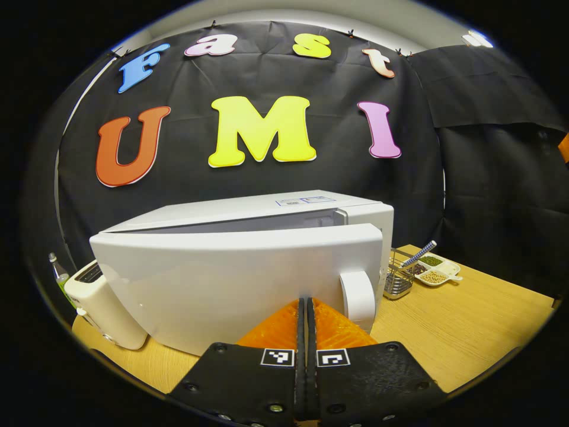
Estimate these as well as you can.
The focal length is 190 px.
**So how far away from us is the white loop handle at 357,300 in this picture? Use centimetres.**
Depth: 11 centimetres.

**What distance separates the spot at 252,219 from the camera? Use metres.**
It's roughly 0.20 metres from the lens.

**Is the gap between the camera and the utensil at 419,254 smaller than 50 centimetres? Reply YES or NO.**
YES

